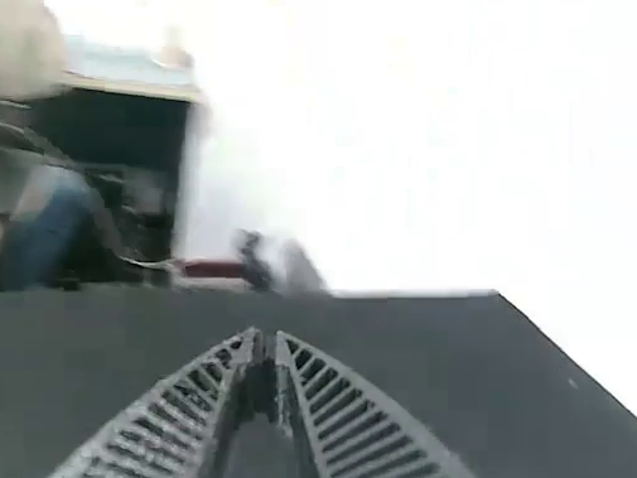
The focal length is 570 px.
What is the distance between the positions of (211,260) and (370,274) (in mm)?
987

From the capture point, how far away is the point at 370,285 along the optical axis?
103.8cm

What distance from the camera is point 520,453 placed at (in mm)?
437

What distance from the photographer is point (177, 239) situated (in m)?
1.93

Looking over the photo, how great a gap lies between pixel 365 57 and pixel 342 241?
13.67 inches

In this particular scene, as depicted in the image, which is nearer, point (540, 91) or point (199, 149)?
point (540, 91)

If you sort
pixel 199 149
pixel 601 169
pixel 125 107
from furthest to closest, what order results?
pixel 199 149 → pixel 125 107 → pixel 601 169

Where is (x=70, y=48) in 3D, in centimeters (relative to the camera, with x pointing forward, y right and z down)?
(161.4, -70.7, -54.2)

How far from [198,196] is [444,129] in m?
1.25

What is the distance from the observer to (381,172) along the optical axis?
98.8 centimetres

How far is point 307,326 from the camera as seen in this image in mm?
539

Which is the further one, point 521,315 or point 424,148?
point 424,148

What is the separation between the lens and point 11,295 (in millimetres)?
516

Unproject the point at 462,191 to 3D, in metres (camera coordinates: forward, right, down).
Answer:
(0.801, 0.199, -0.066)

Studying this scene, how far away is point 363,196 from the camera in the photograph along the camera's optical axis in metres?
1.05

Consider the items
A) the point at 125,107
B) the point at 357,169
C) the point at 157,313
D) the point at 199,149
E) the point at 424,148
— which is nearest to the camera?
the point at 157,313

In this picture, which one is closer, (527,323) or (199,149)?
(527,323)

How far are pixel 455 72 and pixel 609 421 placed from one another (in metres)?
0.50

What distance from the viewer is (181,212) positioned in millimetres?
1895

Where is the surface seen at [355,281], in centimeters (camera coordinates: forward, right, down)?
(108.8, 6.9, 8.1)

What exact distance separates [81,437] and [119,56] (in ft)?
5.05

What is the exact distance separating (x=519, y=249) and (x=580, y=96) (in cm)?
18.7

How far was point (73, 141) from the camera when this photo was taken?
1571mm
